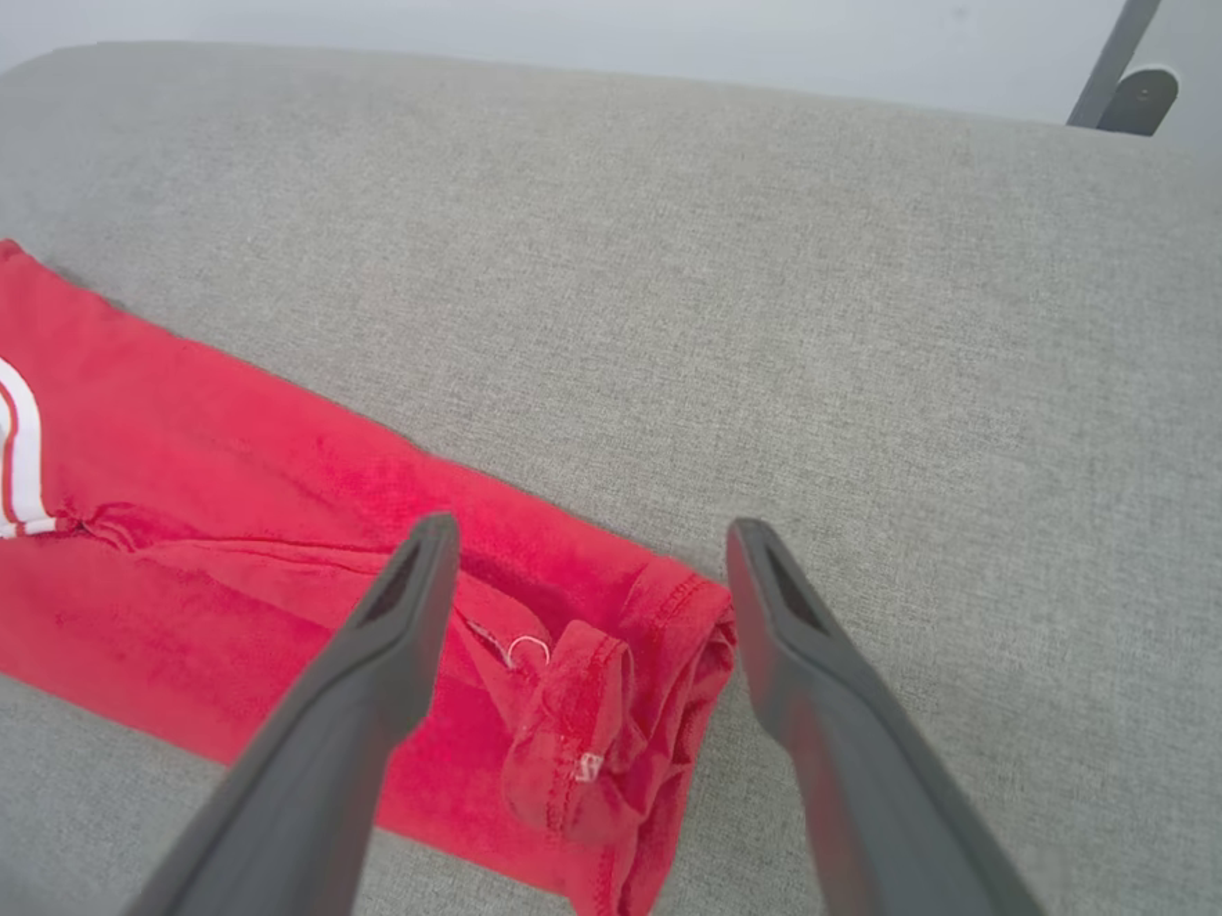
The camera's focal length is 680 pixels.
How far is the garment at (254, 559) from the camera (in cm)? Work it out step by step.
Physical size ≈ 14.0 cm
Edges: (181, 744), (318, 397)
Size in the image = √((318 - 181)² + (744 - 397)²) = 373 px
Distance = focal length × physical size / size in the image = 680 × 14.0 / 373 = 25.5 cm
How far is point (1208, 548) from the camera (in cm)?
22.1
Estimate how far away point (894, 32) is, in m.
0.507
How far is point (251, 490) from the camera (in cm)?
26.2
